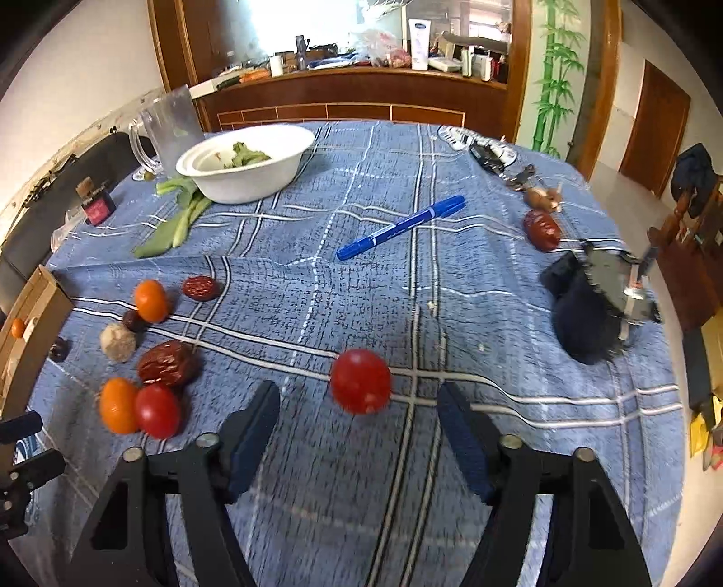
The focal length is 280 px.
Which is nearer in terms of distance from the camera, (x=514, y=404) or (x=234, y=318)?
(x=514, y=404)

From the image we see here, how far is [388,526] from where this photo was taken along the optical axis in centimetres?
10.1

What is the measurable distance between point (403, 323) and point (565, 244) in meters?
0.182

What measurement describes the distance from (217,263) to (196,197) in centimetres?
15.1

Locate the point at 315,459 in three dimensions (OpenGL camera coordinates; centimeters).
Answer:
(-2.1, -7.3, -12.2)

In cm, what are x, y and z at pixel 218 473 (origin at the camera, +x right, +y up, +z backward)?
(-3.9, -4.6, -6.1)

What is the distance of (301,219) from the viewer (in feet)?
0.763

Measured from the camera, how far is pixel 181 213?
26.5 cm

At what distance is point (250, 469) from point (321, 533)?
0.212 feet

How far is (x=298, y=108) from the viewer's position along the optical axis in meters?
0.691

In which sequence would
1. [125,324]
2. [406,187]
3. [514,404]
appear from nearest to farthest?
[514,404]
[125,324]
[406,187]

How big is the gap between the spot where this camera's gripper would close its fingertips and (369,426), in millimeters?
22

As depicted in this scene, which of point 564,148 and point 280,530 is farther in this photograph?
point 564,148

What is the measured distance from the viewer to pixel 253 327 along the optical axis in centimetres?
17.1

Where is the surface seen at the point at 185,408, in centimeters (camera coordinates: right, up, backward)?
(-10.5, -5.9, -13.9)

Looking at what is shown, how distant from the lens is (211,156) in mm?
259

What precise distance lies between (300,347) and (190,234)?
0.189 metres

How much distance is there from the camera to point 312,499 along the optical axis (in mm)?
110

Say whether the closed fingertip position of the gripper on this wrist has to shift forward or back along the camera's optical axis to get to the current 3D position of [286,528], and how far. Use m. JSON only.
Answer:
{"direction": "back", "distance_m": 0.029}

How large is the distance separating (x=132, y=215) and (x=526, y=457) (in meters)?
0.491

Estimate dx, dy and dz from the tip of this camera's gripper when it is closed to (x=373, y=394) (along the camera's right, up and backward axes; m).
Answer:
(0.006, -0.001, 0.009)

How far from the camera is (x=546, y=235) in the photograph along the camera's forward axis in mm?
187

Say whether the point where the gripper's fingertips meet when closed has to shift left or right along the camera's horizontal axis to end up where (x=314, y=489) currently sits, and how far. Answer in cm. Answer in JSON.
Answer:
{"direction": "left", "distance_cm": 2.2}

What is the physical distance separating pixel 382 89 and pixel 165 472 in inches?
33.18

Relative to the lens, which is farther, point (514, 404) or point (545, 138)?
point (545, 138)

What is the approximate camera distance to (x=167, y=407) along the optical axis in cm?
12.1

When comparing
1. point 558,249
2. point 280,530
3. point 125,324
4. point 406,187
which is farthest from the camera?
point 406,187
